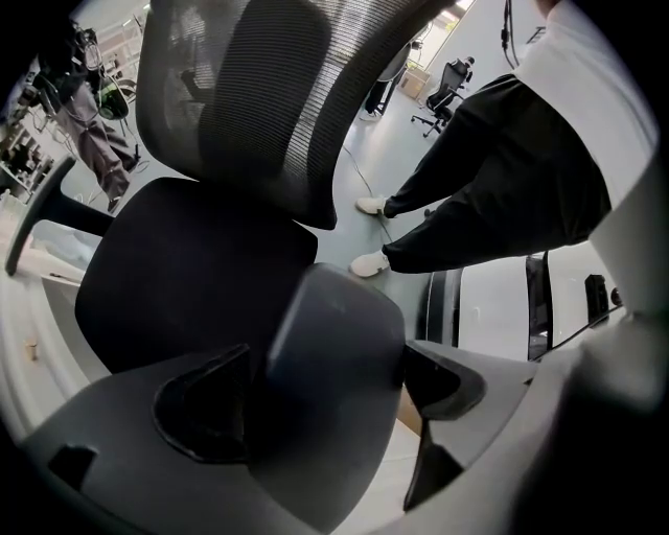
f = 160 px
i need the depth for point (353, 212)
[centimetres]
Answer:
88.6cm
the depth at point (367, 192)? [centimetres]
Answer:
95.2cm
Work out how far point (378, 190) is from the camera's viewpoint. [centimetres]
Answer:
98.2cm
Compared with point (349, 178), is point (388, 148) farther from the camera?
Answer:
yes
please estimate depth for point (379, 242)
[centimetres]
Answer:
88.2cm
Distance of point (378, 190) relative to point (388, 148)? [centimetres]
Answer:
58.7cm
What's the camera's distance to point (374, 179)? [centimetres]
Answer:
100.3cm
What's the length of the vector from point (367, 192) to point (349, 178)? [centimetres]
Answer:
15.3cm
